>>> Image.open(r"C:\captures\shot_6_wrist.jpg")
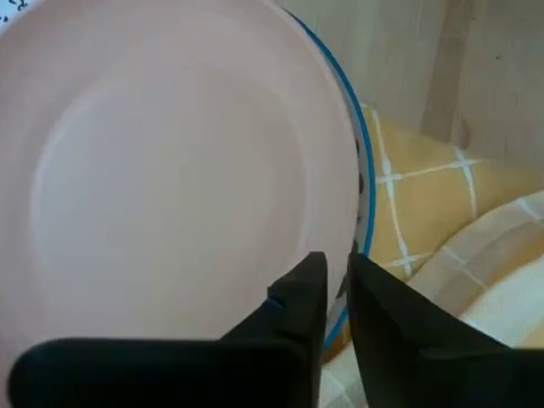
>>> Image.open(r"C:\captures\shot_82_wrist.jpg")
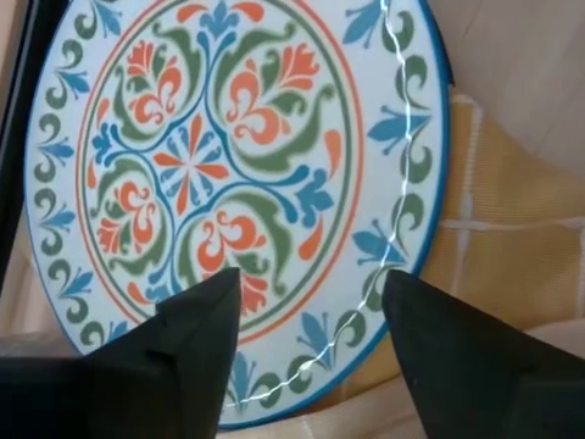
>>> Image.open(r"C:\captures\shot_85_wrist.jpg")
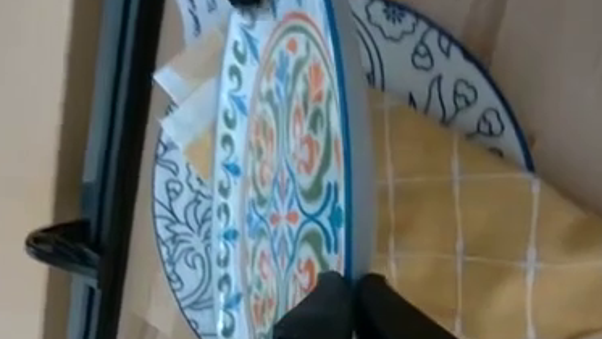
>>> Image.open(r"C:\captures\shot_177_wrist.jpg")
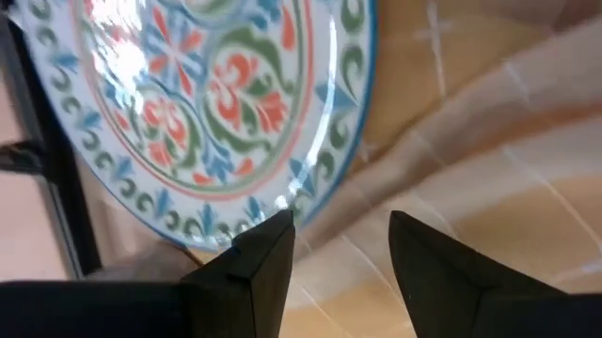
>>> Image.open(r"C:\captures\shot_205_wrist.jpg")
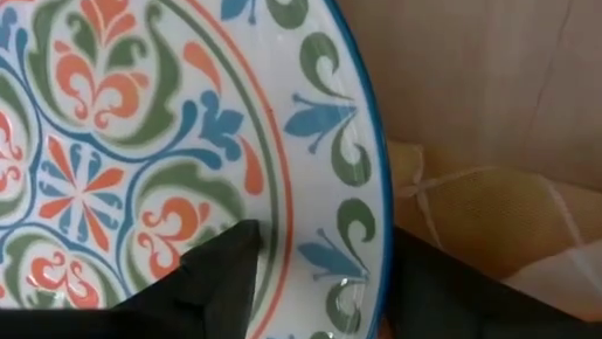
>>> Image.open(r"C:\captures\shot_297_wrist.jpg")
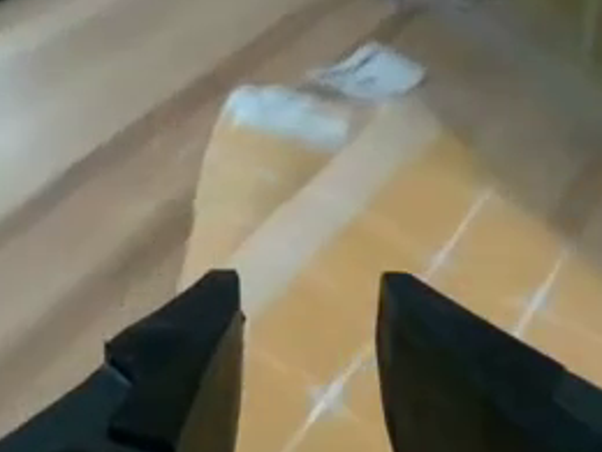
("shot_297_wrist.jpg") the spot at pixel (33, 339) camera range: 23 centimetres
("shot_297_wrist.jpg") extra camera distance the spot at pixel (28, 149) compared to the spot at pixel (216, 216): 5 centimetres
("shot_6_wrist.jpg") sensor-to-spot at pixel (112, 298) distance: 16 centimetres
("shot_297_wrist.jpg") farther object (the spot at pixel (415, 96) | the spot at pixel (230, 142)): the spot at pixel (415, 96)
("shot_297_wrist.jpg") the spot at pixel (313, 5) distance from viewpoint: 40 centimetres
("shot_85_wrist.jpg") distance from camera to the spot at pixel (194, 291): 30 centimetres
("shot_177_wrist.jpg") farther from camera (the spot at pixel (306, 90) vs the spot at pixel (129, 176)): the spot at pixel (129, 176)
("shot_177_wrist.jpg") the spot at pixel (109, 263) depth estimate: 30 centimetres
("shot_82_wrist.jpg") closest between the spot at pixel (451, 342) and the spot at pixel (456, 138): the spot at pixel (451, 342)
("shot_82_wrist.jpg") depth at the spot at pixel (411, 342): 9 centimetres
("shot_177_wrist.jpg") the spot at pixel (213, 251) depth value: 19 centimetres
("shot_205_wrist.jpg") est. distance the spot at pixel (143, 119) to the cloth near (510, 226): 10 centimetres
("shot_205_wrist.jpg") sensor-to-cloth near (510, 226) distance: 9 centimetres
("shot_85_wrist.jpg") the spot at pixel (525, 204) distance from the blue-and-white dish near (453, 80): 6 centimetres
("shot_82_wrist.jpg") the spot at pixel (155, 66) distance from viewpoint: 18 centimetres
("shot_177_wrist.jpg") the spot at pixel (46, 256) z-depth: 39 centimetres
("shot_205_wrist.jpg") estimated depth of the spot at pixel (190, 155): 10 centimetres
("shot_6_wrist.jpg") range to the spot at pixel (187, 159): 15 centimetres
